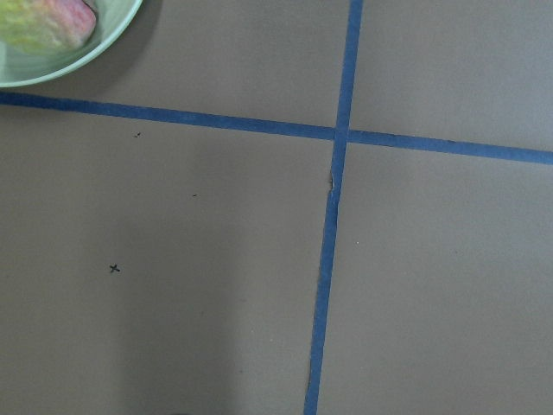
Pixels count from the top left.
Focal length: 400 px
**Depth of point column 7, row 346 from the viewer?**
31.5 centimetres

**how far away is point column 515, row 299 from the camera in this shot**
32.1 centimetres

**What distance is point column 162, row 380 from the camera at?**
31.7 centimetres

**At what distance from the camera does point column 365, row 29 appear?**
31.6 centimetres

